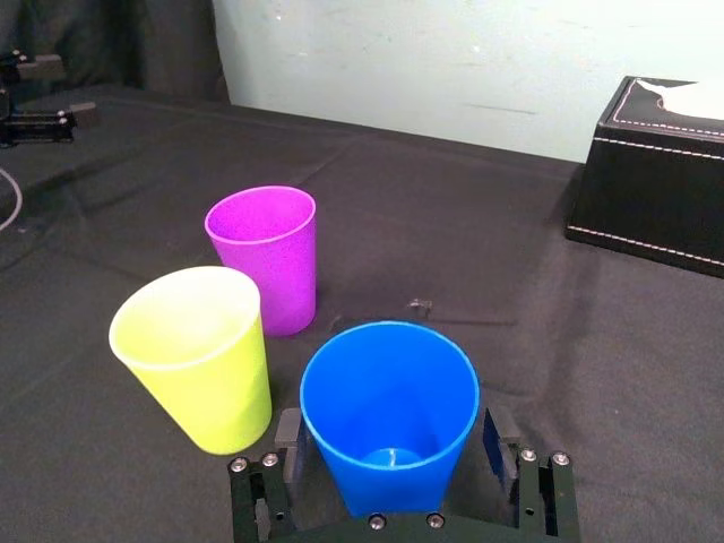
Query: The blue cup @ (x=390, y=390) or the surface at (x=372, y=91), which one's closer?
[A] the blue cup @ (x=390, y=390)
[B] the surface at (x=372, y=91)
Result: A
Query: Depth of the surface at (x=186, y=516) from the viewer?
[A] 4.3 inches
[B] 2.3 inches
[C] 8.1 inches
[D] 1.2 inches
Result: C
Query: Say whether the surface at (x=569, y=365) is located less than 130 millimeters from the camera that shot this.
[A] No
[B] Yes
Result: A
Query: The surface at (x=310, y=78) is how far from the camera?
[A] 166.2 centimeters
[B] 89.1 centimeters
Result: B
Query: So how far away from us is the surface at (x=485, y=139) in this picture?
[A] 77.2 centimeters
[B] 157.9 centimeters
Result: A
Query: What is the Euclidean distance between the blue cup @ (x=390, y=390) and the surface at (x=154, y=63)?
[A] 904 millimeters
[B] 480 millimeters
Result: A
